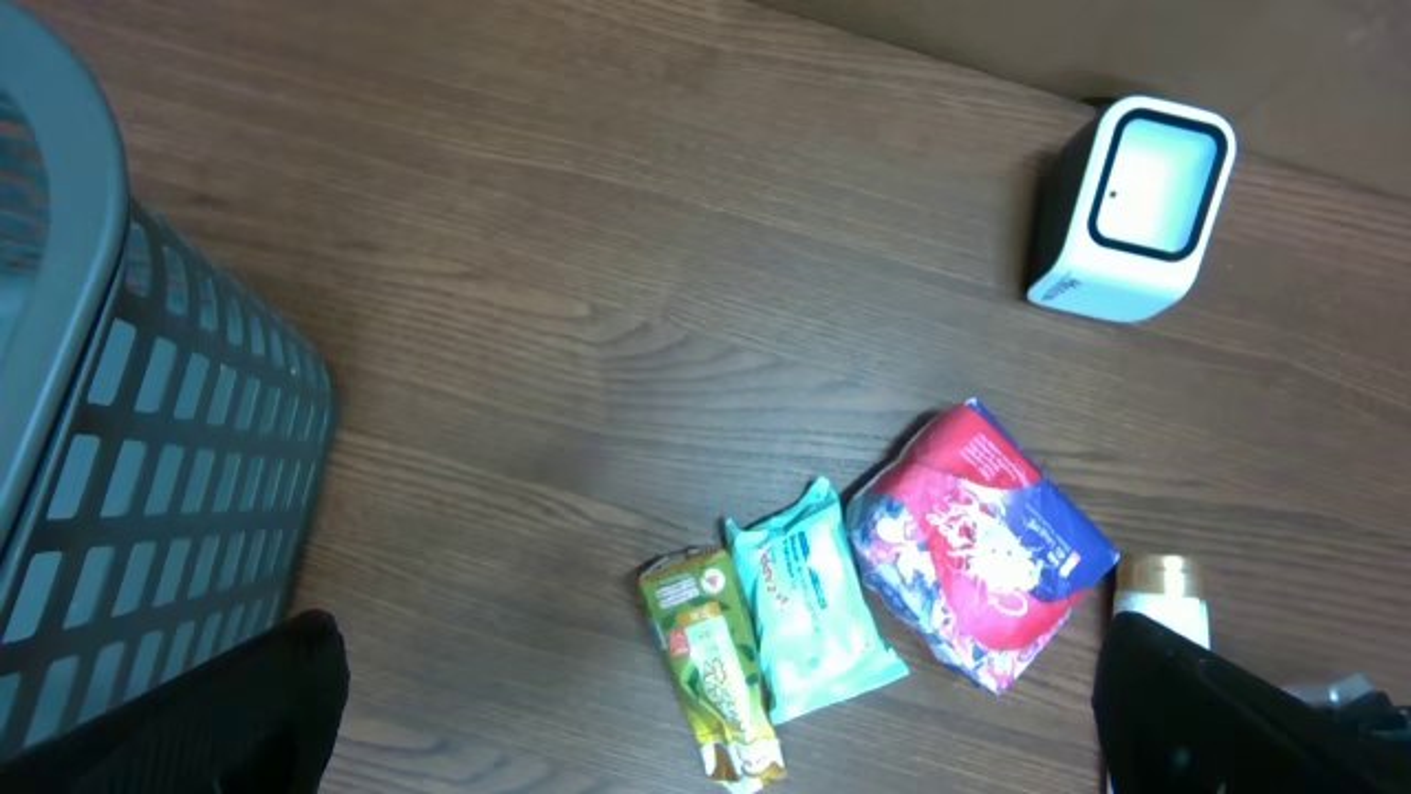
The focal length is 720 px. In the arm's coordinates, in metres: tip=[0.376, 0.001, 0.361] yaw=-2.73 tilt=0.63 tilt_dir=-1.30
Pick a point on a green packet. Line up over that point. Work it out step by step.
Green packet: pixel (688, 583)
Where the gripper would land: (643, 549)
Offset right in the picture ≈ 0.025 m
Offset up in the picture ≈ -0.018 m
Picture right, in the arm's axes = (cos(yaw), sin(yaw)) = (cos(-2.73), sin(-2.73)) = (-0.916, -0.400)
Picture up, in the arm's axes = (-sin(yaw), cos(yaw)) = (0.400, -0.916)
Move = offset right × picture right + offset up × picture up = 0.025 × (-0.916, -0.400) + (-0.018) × (0.400, -0.916) = (-0.030, 0.006) m
New position = tip + move = (0.376, 0.001) + (-0.030, 0.006) = (0.346, 0.007) m
Length of the move = √((-0.030)² + 0.006²) = 0.031 m
Lined up before the move (within 0.02 m)? 0.031 ≥ 0.02, so no
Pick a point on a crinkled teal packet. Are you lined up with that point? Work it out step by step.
Crinkled teal packet: pixel (830, 660)
Where the gripper would land: (643, 549)
Offset right in the picture ≈ 0.113 m
Offset up in the picture ≈ -0.064 m
Picture right, in the arm's axes = (cos(yaw), sin(yaw)) = (cos(-2.73), sin(-2.73)) = (-0.916, -0.400)
Picture up, in the arm's axes = (-sin(yaw), cos(yaw)) = (0.400, -0.916)
Move = offset right × picture right + offset up × picture up = 0.113 × (-0.916, -0.400) + (-0.064) × (0.400, -0.916) = (-0.129, 0.013) m
New position = tip + move = (0.376, 0.001) + (-0.129, 0.013) = (0.247, 0.014) m
Length of the move = √((-0.129)² + 0.013²) = 0.130 m
Lined up (within 0.02 m)? 0.130 ≥ 0.02, so no
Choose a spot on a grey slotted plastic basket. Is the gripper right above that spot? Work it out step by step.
Grey slotted plastic basket: pixel (164, 384)
Where the gripper would land: (643, 549)
Offset right in the picture ≈ -0.173 m
Offset up in the picture ≈ 0.061 m
Picture right, in the arm's axes = (cos(yaw), sin(yaw)) = (cos(-2.73), sin(-2.73)) = (-0.916, -0.400)
Picture up, in the arm's axes = (-sin(yaw), cos(yaw)) = (0.400, -0.916)
Move = offset right × picture right + offset up × picture up = -0.173 × (-0.916, -0.400) + 0.061 × (0.400, -0.916) = (0.183, 0.013) m
New position = tip + move = (0.376, 0.001) + (0.183, 0.013) = (0.559, 0.014) m
Length of the move = √(0.183² + 0.013²) = 0.183 m
Lined up (within 0.02 m)? 0.183 ≥ 0.02, so no
